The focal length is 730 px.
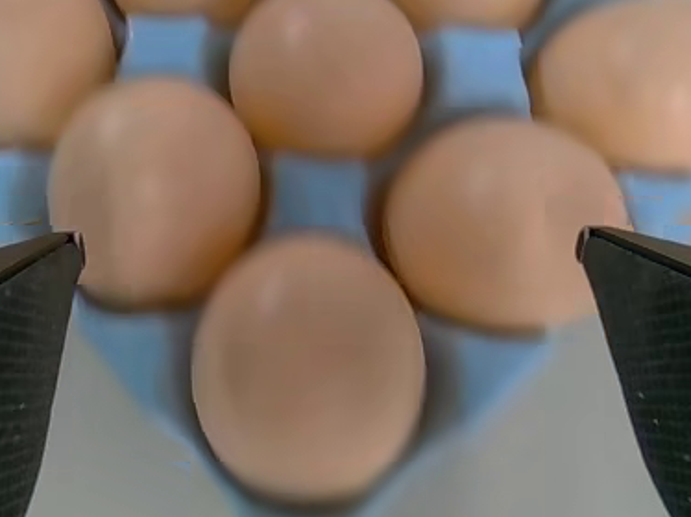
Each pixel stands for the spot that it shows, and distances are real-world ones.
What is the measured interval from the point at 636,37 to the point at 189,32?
9.4 centimetres

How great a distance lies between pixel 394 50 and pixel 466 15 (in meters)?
0.03

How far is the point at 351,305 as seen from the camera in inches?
4.70

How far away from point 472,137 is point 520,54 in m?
0.04

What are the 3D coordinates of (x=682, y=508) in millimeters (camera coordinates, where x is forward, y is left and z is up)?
(84, -37, -27)

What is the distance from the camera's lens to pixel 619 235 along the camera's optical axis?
0.10 m

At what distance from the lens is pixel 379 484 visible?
0.12m

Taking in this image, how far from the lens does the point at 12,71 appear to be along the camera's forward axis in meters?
0.14

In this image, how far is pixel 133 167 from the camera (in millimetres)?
126

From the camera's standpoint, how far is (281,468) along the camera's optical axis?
0.377 feet

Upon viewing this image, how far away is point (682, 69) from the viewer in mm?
142

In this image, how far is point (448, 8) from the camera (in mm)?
159

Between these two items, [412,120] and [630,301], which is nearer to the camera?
[630,301]

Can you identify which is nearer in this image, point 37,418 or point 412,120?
point 37,418

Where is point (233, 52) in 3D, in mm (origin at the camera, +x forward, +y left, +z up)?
(150, 24, 44)

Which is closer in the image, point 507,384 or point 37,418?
point 37,418

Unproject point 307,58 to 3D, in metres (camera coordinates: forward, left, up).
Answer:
(0.140, 0.007, 0.039)

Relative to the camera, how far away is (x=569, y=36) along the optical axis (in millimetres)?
155

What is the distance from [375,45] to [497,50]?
0.03 m

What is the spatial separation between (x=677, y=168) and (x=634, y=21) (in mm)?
31
